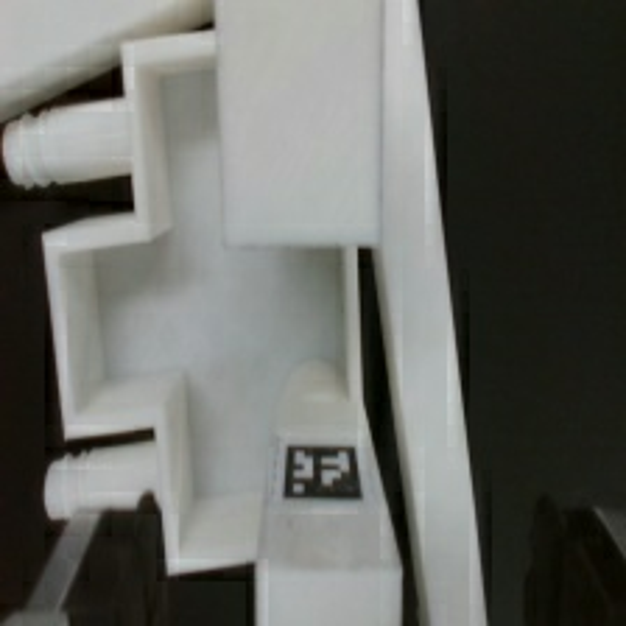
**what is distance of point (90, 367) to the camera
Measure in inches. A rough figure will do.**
6 in

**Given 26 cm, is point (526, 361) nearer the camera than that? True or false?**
true

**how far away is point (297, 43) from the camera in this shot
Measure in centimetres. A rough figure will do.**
8 cm

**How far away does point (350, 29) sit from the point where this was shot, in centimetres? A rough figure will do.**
8 cm

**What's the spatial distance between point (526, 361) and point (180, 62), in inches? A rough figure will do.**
6 in

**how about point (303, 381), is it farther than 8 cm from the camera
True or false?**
true

